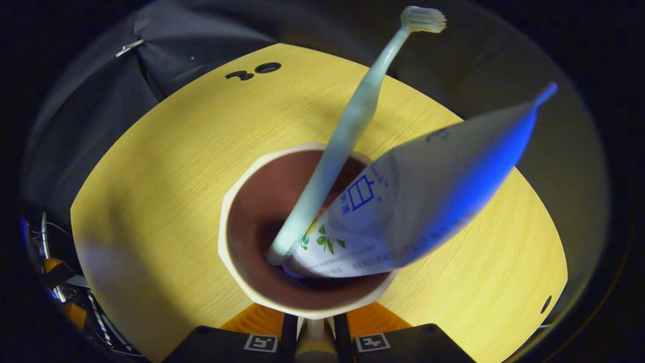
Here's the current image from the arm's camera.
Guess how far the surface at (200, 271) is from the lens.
~16.0 cm

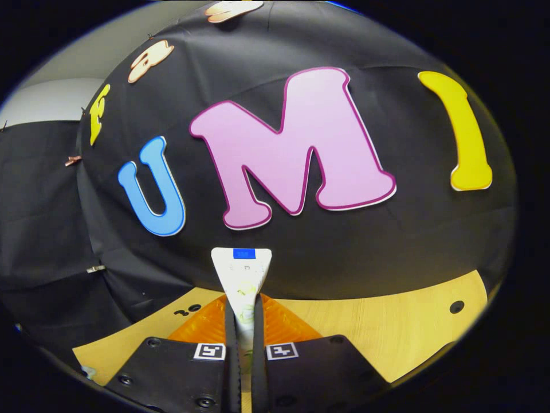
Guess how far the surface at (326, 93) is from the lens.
~26.0 cm

